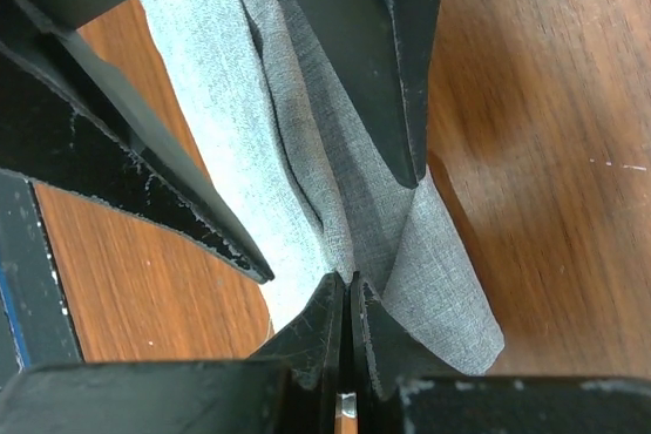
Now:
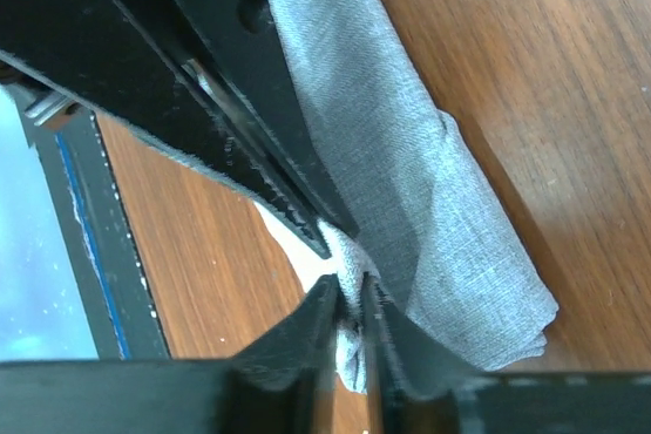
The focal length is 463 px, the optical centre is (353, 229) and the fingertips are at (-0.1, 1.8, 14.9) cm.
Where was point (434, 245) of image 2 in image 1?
[406, 279]
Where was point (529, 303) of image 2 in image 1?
[487, 334]
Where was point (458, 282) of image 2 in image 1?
[427, 314]
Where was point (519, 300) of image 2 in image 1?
[479, 332]
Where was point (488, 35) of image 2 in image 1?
[464, 89]
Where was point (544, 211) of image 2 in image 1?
[499, 253]
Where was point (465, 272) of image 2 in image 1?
[435, 306]
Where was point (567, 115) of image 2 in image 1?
[527, 171]
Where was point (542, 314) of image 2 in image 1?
[497, 344]
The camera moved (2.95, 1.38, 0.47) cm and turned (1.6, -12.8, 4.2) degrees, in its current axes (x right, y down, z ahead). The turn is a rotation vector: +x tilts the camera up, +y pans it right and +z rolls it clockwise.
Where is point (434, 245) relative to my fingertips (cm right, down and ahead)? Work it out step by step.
Same point in image 1: (406, 279)
Lens distortion: small
Without the rotation = (406, 279) rotated by (-1.6, 12.8, -4.2) degrees = (520, 287)
Shift in x = 520 - 434 = 86 px
Pixels from centre = 520 - 353 = 167 px
Depth = (focal length * move right - pixels from centre * move ahead) / shift = (463 * 2.95 - 167 * 0.47) / 86 = (1365.85 - 78.49) / 86 = 1287.36 / 86 = 15.0 cm
Right of the camera = (x - centre x) * depth / focal length = (434 - 353) * 15.0 / 463 = 2.6 cm
Down from the camera = (y - centre y) * depth / focal length = (245 - 229) * 15.0 / 463 = 0.5 cm
From the fingertips = (right, down, depth) - fingertips = (2.6, 0.5, 15.0) - (-0.1, 1.8, 14.9) = (2.7, -1.3, 0.1) cm
Is that point where the fingertips would close? maybe
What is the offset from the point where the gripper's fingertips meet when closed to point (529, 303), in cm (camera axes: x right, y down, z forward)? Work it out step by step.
Same point in image 1: (487, 334)
Lens distortion: small
Without the rotation = (487, 334) rotated by (-1.6, 12.8, -4.2) degrees = (619, 344)
Shift in x = 619 - 529 = 90 px
Pixels from centre = 619 - 353 = 266 px
Depth = (focal length * move right - pixels from centre * move ahead) / shift = (463 * 2.95 - 266 * 0.47) / 90 = (1365.85 - 125.02) / 90 = 1240.83 / 90 = 13.8 cm
Right of the camera = (x - centre x) * depth / focal length = (529 - 353) * 13.8 / 463 = 5.2 cm
Down from the camera = (y - centre y) * depth / focal length = (303 - 229) * 13.8 / 463 = 2.2 cm
From the fingertips = (right, down, depth) - fingertips = (5.2, 2.2, 13.8) - (-0.1, 1.8, 14.9) = (5.3, 0.4, -1.1) cm
Is that point where the fingertips would close? no
